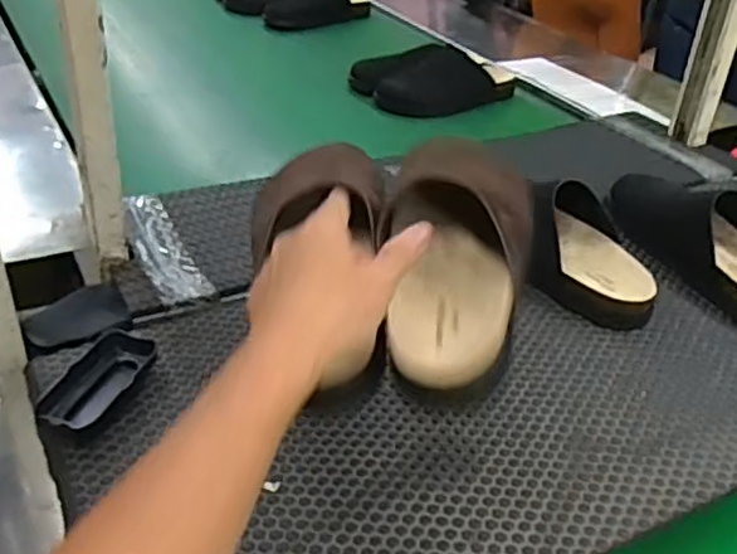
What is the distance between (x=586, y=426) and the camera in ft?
2.131

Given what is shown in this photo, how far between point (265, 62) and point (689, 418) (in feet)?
3.650

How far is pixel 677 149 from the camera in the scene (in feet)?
3.699

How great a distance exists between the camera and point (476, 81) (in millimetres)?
1325

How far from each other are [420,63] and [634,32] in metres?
0.868

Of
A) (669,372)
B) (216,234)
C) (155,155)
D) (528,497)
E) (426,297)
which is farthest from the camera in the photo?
(155,155)

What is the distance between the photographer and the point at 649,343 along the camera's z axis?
748 mm

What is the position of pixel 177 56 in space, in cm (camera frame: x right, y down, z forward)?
(-37.6, -43.5, 152.0)

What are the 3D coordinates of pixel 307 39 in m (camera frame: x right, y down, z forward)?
(-0.129, -0.500, 1.624)

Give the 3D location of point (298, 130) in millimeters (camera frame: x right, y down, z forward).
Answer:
(-113, -238, 1252)

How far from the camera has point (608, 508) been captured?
577 millimetres

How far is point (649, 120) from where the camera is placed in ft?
4.055

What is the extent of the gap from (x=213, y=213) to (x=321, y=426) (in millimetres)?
365

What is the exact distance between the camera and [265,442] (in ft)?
1.154

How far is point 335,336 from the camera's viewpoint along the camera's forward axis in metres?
0.382

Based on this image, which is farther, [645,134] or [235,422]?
[645,134]

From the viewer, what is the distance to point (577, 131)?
3.640 ft

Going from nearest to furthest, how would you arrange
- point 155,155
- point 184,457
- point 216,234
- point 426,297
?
point 184,457
point 426,297
point 216,234
point 155,155

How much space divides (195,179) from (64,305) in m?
0.397

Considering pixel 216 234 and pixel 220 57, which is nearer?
pixel 216 234

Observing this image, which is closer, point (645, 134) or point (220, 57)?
point (645, 134)

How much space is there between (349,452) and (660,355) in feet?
1.069

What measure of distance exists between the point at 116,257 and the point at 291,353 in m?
0.478
